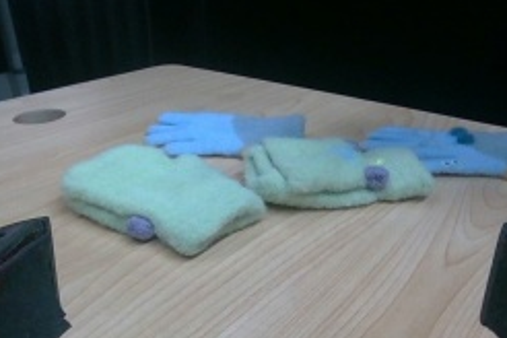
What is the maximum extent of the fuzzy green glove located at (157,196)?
11.2 cm.
